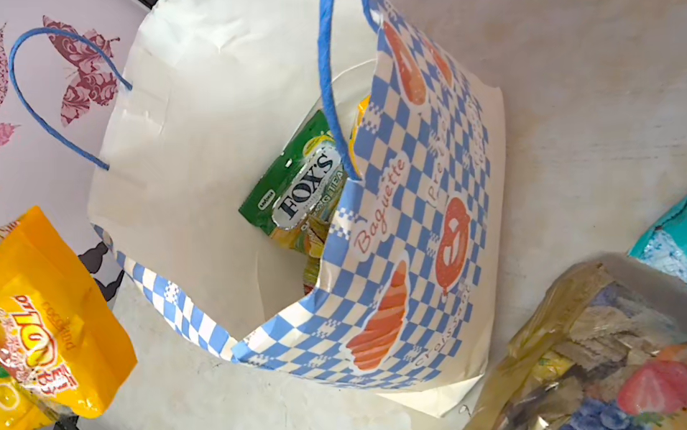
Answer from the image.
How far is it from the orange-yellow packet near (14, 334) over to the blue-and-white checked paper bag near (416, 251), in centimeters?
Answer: 25.0 cm
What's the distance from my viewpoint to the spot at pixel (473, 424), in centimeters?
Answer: 36.8 cm
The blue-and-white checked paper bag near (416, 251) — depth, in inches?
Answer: 11.4 in
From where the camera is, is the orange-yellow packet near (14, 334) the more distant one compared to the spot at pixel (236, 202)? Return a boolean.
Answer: false
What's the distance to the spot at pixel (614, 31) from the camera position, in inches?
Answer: 18.6 in
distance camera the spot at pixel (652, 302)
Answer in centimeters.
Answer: 36.6 cm
